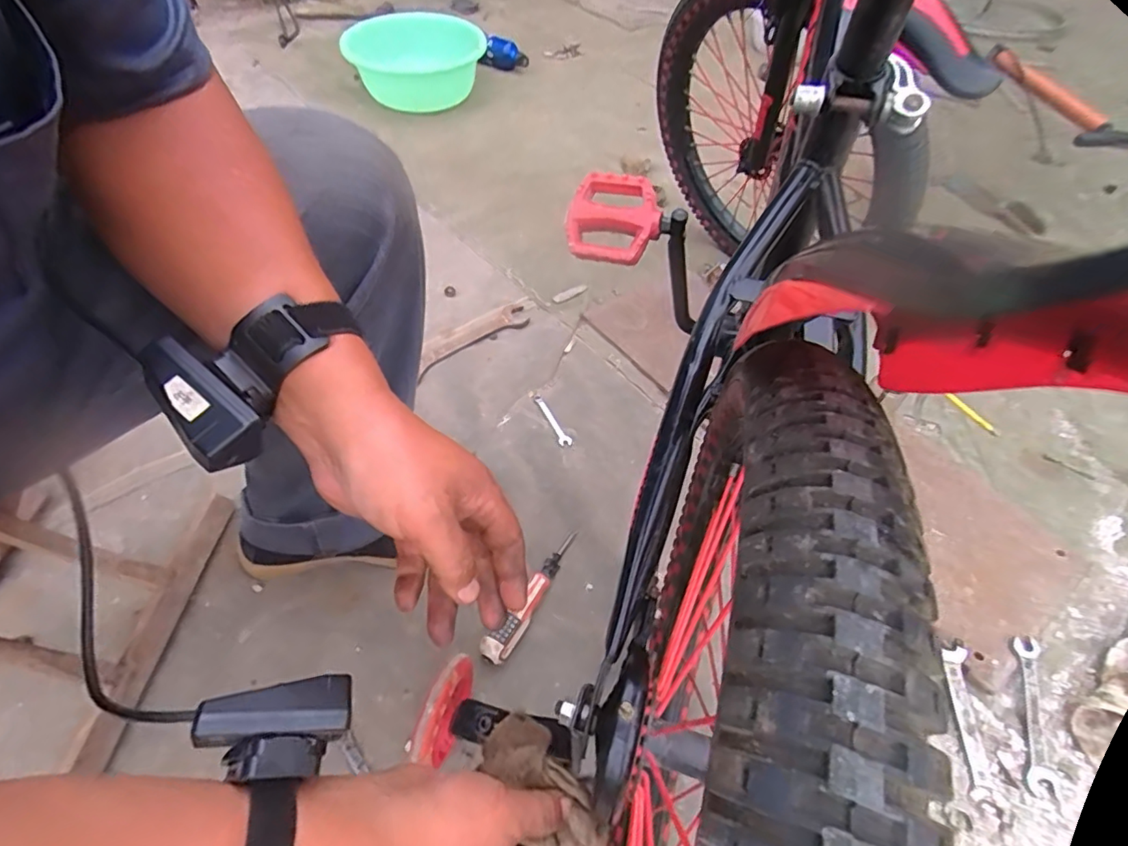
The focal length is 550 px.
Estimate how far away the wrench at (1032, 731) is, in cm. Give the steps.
Opposite edges: (1022, 637), (1043, 798)
True size across the view ~ 17.3 cm
Size in pixels = sqrt((1043 - 1022)**2 + (798 - 637)**2) = 162 px
Distance from the camera = focal length * true size / size in pixels = 550 * 17.3 / 162 = 58.7 cm
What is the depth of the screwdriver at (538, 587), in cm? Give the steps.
Opposite edges: (577, 533), (480, 652)
True size across the view ~ 17.9 cm
Size in pixels = sqrt((577 - 480)**2 + (652 - 533)**2) = 154 px
Distance from the camera = focal length * true size / size in pixels = 550 * 17.9 / 154 = 63.9 cm
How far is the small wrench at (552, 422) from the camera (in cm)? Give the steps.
Opposite edges: (532, 397), (569, 447)
True size across the view ~ 9.3 cm
Size in pixels = sqrt((569 - 532)**2 + (447 - 397)**2) = 62 px
Distance from the camera = focal length * true size / size in pixels = 550 * 9.3 / 62 = 82.5 cm
